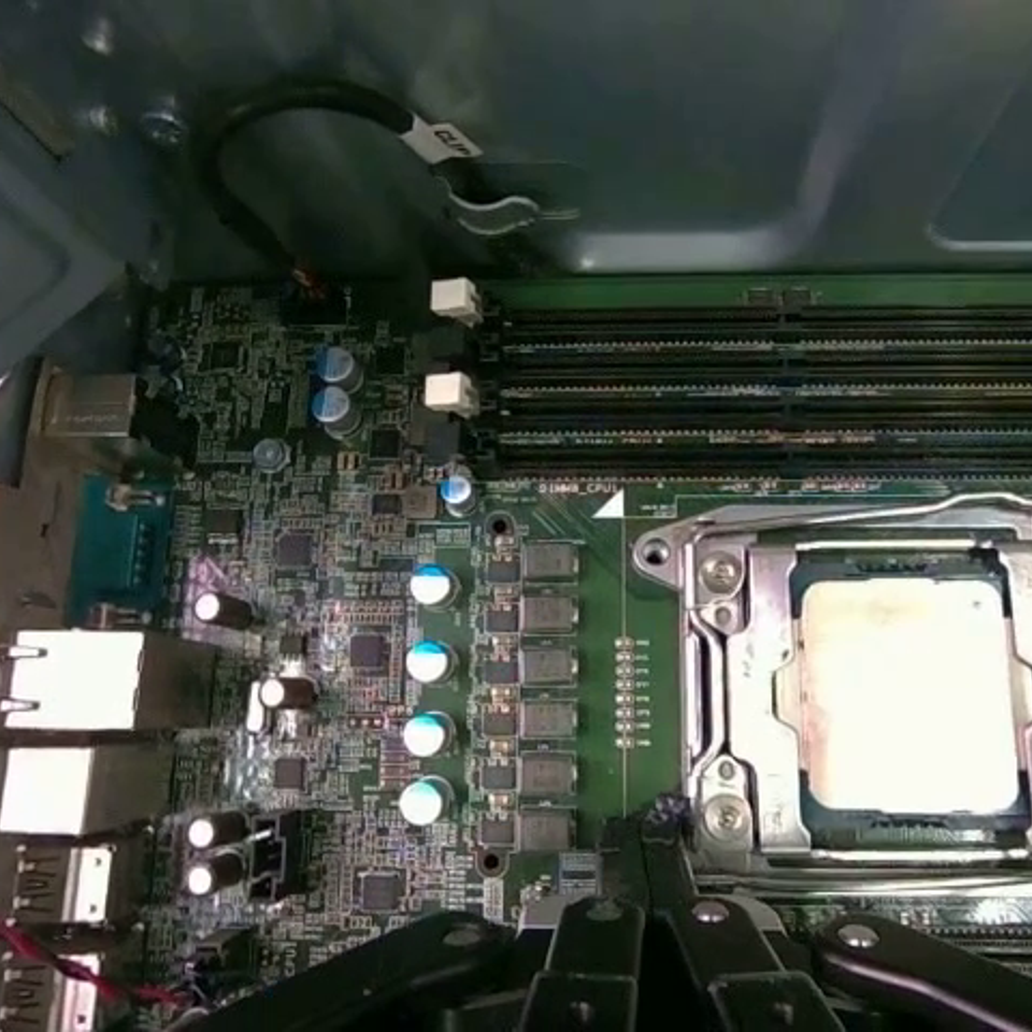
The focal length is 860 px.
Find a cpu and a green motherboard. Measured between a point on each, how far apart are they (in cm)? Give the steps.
Cpu: pixel (910, 695), depth ≈ 16.1 cm
Green motherboard: pixel (327, 643), depth ≈ 17.5 cm
Gap across the image ≈ 11.5 cm
Depth gap = 17.5 − 16.1 = 1.4 cm
Distance = √(gap across the image² + depth gap²) = √(11.5² + 1.4²) = 11.6 cm
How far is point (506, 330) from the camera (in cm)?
18.3
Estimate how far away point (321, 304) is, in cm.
19.2
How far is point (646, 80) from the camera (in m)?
0.138
